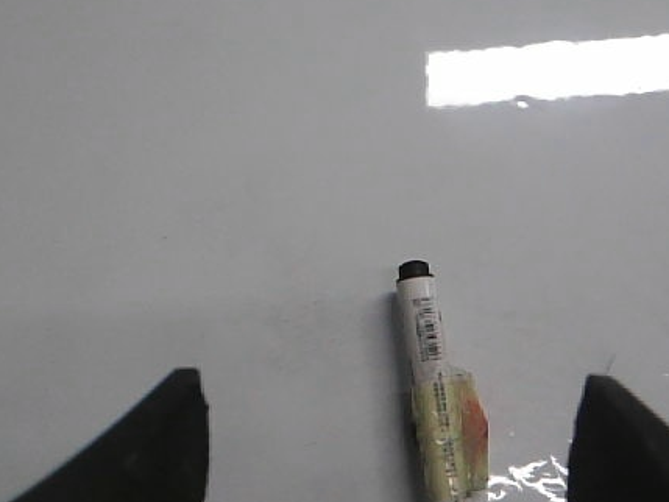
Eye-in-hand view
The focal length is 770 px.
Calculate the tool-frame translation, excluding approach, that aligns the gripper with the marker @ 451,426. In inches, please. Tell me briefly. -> The gripper should go 1.0in to the right and 4.5in down.
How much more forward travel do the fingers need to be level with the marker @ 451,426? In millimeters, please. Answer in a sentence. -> The forward offset of the marker @ 451,426 from the gripper's fingertips along the gripper's pointing direction is 155mm.
